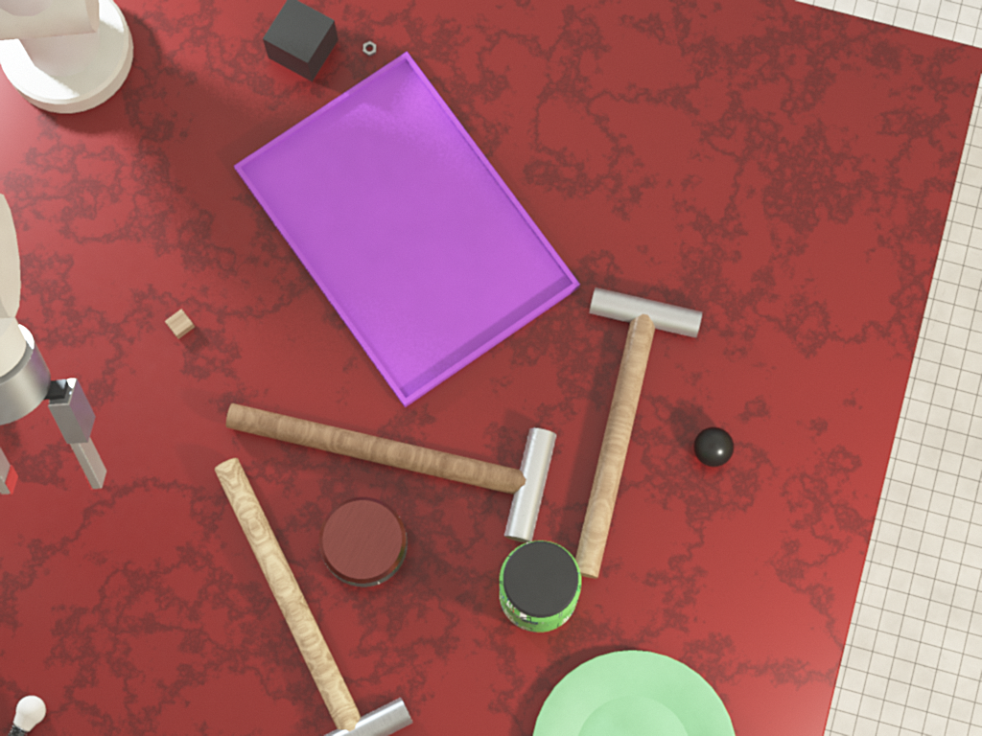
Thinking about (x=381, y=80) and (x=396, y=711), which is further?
(x=381, y=80)

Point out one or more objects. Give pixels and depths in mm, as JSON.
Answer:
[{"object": "can", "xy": [362, 541], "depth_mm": 2009}, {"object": "block", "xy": [179, 324], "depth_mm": 2082}]

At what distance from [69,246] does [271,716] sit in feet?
1.71

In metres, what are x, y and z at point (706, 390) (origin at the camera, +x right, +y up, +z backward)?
(0.216, -0.023, -2.078)

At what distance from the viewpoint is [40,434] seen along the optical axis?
206.9 centimetres

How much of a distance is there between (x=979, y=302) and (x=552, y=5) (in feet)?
2.91

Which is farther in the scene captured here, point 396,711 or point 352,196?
point 352,196

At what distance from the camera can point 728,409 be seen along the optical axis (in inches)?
81.62

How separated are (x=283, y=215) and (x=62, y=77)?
0.27 meters

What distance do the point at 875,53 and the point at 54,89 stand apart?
2.785 feet

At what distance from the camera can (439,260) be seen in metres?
2.11

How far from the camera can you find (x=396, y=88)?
214.8 centimetres

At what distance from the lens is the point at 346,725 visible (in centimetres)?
197.8

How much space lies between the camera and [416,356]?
208.3 centimetres

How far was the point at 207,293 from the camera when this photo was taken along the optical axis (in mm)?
2102

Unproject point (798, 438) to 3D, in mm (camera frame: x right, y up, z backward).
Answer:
(307, -70, -2066)

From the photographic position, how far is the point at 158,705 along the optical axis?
200.8 cm
